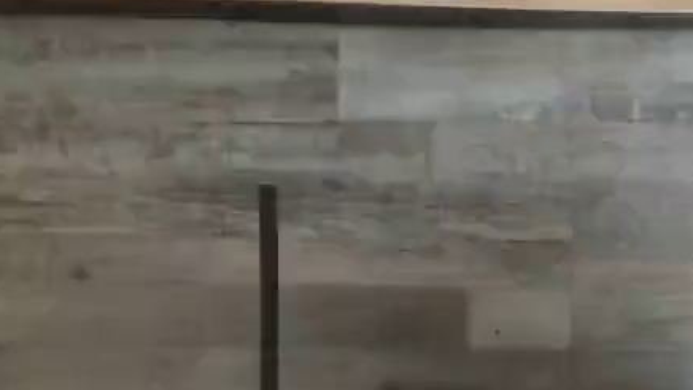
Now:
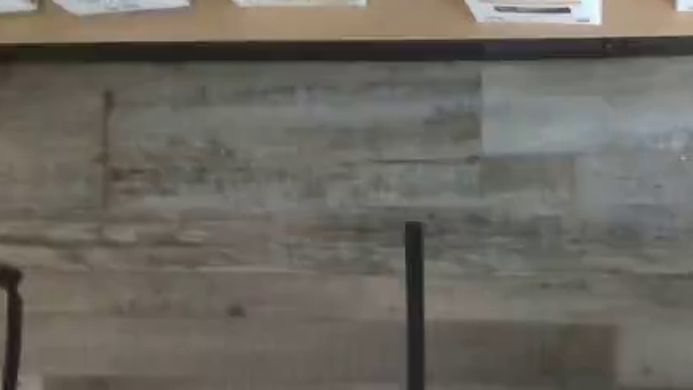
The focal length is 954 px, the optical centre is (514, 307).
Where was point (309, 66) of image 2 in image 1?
[158, 22]
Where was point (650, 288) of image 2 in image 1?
[502, 254]
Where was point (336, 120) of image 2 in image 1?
[186, 79]
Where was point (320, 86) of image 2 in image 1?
[169, 44]
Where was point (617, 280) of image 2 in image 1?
[471, 246]
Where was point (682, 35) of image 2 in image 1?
[533, 9]
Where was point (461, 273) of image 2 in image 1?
[316, 236]
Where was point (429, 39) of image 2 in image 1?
[283, 0]
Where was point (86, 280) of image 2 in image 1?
out of view
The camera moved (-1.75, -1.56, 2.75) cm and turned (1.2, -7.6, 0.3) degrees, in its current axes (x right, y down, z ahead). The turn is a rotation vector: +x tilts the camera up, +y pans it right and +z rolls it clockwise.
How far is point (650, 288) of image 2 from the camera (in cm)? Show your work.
Match in image 1: (502, 254)
Lens distortion: small
With the camera's turn undone = (502, 254) rotated by (-1.2, 7.6, -0.3) degrees = (629, 273)
Parallax in x = 629 - 650 = -21 px
Pixels from centre = 629 - 514 = 115 px
Depth = (focal length · move right - pixels from centre · move ahead) / parallax = (954 · (-1.75) - 115 · 2.75) / (-21) = (-1669.5 - 316.25) / (-21) = -1985.75 / (-21) = 94.6 cm
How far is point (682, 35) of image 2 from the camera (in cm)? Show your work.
Match in image 1: (533, 9)
Lens distortion: small
With the camera's turn undone = (533, 9) rotated by (-1.2, 7.6, -0.3) degrees = (659, 27)
Parallax in x = 659 - 682 = -23 px
Pixels from centre = 659 - 514 = 145 px
Depth = (focal length · move right - pixels from centre · move ahead) / parallax = (954 · (-1.75) - 145 · 2.75) / (-23) = (-1669.5 - 398.75) / (-23) = -2068.25 / (-23) = 89.9 cm
